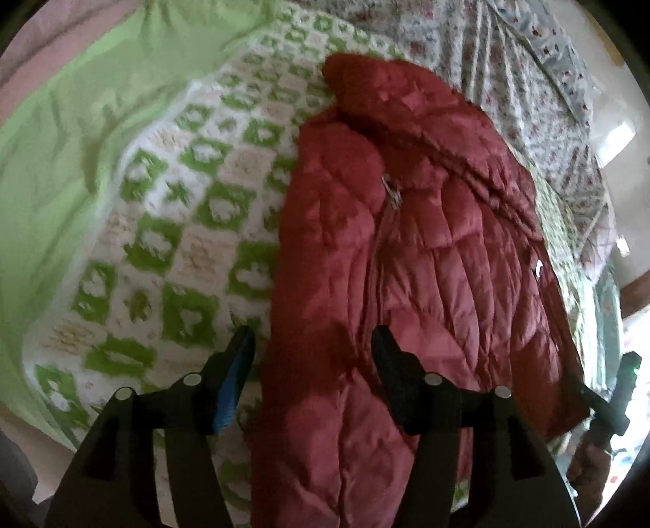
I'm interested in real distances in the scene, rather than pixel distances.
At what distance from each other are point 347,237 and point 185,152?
6.24 inches

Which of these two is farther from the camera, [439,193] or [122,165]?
[439,193]

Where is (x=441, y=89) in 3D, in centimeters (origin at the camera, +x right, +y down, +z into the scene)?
(18.1, -25.0, 25.3)

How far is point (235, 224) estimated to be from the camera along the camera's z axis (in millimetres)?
179

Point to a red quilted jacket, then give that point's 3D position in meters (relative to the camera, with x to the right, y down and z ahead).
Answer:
(410, 252), at (0.078, -0.011, 0.188)

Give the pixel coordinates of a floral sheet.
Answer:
(508, 53)

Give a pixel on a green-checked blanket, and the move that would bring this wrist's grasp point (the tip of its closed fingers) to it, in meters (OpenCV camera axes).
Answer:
[171,228], offset (-0.102, -0.062, 0.028)

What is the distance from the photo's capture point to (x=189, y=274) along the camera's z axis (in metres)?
0.154

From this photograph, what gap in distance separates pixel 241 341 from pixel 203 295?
2.72 inches

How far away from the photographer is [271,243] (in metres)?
0.185

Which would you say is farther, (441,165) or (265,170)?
(441,165)

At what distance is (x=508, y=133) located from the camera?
0.470 m

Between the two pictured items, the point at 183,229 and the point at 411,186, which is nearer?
the point at 183,229

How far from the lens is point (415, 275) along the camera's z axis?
0.594ft

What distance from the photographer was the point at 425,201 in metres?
0.216

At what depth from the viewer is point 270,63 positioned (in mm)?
290

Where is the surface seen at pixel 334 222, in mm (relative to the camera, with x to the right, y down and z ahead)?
(14, -29, 164)

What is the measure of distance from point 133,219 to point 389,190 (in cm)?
21.2

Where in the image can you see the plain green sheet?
(61, 134)

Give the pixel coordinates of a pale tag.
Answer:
(539, 268)

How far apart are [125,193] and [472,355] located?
328 mm

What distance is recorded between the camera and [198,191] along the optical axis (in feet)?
0.576
